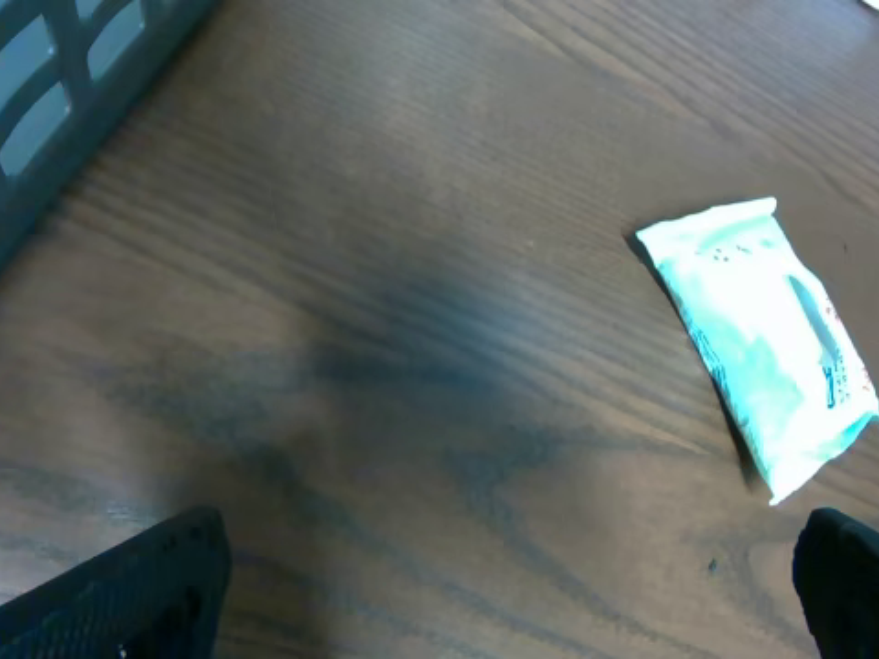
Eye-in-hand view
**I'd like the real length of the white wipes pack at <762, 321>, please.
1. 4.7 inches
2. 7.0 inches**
1

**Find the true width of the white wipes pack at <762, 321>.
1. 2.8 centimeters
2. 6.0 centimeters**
2

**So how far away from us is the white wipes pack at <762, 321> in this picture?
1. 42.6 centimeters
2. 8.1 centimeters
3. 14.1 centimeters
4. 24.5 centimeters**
4

